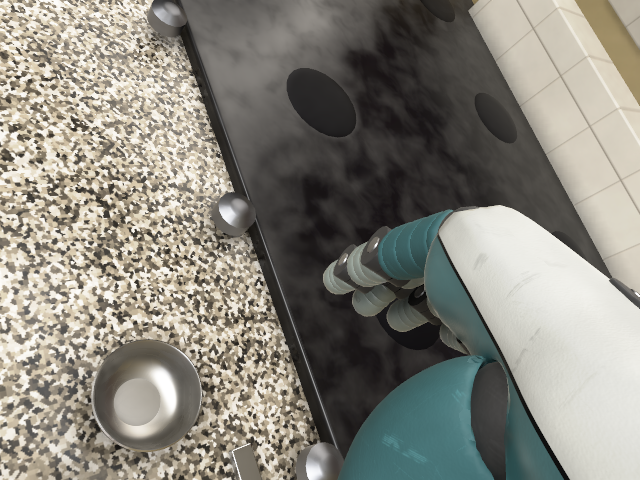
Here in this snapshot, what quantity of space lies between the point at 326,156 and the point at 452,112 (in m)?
0.357

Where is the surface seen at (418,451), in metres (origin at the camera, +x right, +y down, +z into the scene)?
(0.017, 0.038, 0.095)

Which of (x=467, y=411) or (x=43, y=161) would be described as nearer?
(x=467, y=411)

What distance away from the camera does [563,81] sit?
3.489 feet

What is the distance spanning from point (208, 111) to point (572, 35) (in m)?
0.777

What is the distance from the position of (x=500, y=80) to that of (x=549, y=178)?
0.793 ft

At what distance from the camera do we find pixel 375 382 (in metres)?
0.594

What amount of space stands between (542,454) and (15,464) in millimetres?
434

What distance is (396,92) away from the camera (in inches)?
34.87

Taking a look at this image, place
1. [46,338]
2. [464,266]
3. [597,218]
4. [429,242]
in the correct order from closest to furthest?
[464,266] < [429,242] < [46,338] < [597,218]

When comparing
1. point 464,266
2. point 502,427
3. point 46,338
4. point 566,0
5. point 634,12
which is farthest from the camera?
point 634,12

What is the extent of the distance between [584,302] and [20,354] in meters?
0.450

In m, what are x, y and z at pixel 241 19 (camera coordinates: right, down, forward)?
(-0.109, -0.306, 0.743)

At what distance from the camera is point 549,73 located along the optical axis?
108.3 centimetres

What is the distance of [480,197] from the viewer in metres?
0.888

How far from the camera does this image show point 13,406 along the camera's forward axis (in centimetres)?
41.2

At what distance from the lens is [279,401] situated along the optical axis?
54.1 centimetres

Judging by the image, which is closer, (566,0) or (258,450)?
(258,450)

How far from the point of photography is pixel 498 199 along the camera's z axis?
3.012ft

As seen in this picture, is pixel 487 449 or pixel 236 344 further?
pixel 236 344

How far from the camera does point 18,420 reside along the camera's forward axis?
0.410 metres

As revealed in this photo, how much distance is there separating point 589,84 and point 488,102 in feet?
0.619

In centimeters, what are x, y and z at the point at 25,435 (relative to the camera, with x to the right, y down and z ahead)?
(-22.5, 14.9, 40.8)
